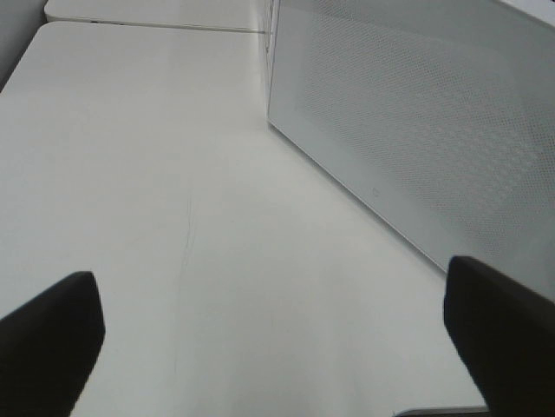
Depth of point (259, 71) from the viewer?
614 mm, roughly.
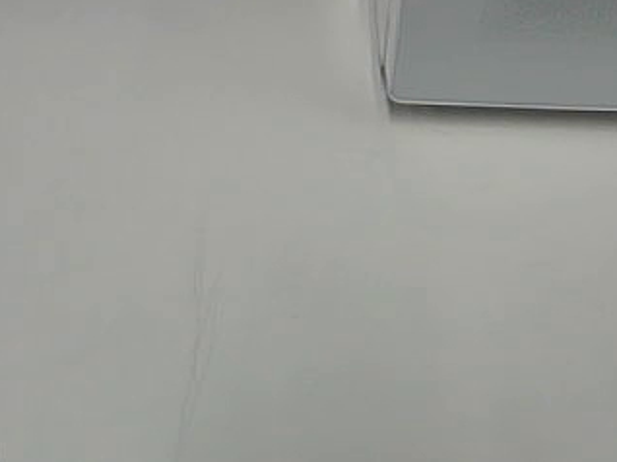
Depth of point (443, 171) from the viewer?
500 mm, roughly.
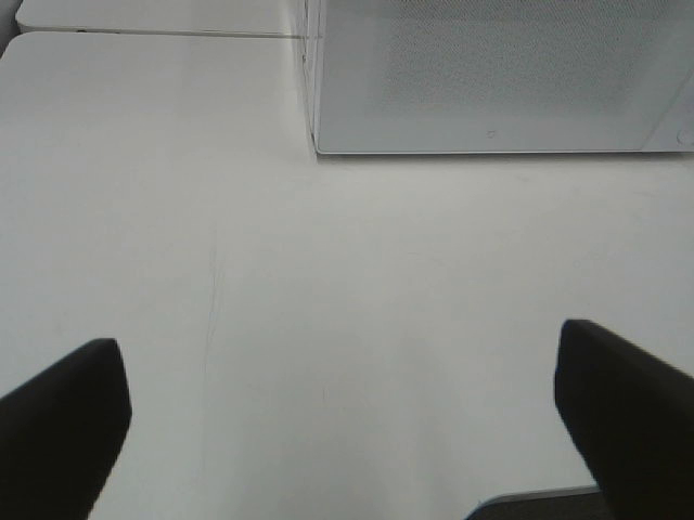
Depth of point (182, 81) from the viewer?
614 mm, roughly.
